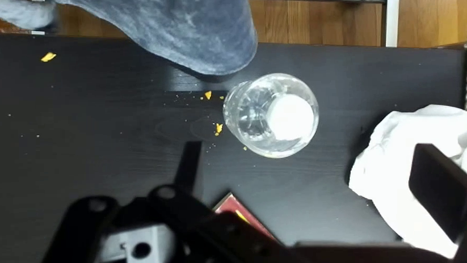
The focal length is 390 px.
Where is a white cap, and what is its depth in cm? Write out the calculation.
Location: (290, 120)
Opposite edges: (267, 124), (312, 109)
Size in the image = √((312 - 267)² + (124 - 109)²) = 47 px
Actual size ≈ 3.1 cm
Depth = focal length × actual size / size in the image = 390 × 3.1 / 47 = 25.7 cm
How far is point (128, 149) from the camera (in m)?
0.443
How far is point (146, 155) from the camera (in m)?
0.445
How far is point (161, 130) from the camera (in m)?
0.445
